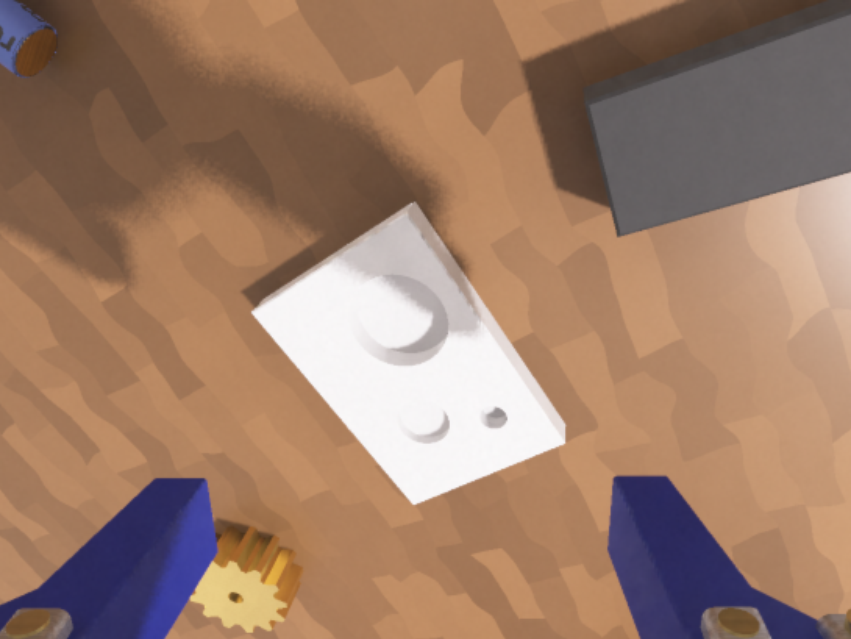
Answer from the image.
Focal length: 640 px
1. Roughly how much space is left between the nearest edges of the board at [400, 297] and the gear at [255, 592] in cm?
6.2
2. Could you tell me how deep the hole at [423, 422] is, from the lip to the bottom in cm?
0.3
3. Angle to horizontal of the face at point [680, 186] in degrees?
0
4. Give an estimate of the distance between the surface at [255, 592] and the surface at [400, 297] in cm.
12.6
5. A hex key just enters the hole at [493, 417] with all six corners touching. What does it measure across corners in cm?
0.8
